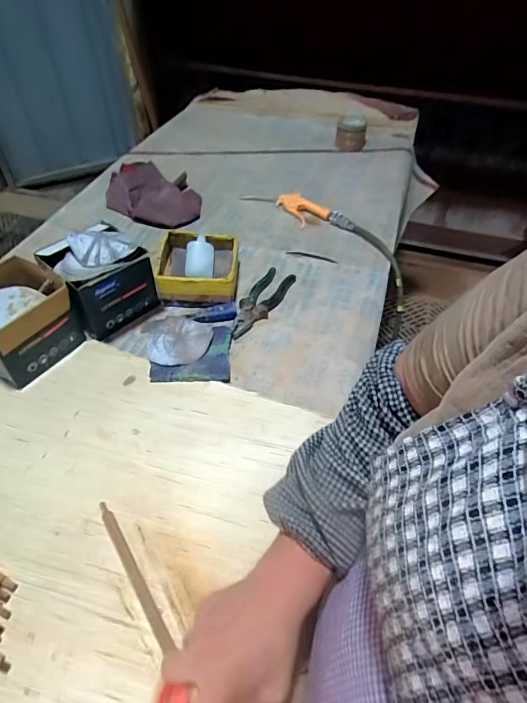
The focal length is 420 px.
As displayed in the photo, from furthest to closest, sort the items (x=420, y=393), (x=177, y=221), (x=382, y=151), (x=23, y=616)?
(x=382, y=151), (x=177, y=221), (x=23, y=616), (x=420, y=393)

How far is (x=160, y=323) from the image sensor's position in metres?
0.71

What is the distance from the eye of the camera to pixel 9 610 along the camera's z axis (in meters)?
0.44

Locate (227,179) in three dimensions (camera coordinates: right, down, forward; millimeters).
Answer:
(-87, -414, 1020)

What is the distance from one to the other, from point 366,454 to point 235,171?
0.89m

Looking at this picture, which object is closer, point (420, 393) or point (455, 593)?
point (455, 593)

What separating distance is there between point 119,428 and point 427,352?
436 millimetres

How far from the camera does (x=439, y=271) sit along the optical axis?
5.939 ft

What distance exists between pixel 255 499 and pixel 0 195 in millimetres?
2331

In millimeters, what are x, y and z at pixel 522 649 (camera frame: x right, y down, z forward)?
(90, 103, 146)

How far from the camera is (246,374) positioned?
659 millimetres

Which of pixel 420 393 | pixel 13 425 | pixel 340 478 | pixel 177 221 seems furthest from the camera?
pixel 177 221

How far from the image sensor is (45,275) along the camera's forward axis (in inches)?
25.66

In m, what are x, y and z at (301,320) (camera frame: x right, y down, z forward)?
(0.066, -0.054, 0.729)

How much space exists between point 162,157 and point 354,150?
0.49 meters

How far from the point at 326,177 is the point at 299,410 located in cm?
64.0

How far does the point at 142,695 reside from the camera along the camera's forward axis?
1.307 feet

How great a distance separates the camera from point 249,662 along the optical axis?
0.32 meters

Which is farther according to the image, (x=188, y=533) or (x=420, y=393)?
(x=188, y=533)

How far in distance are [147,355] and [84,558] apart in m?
0.30

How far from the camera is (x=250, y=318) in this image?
71.9 cm

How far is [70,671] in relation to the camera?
411 mm
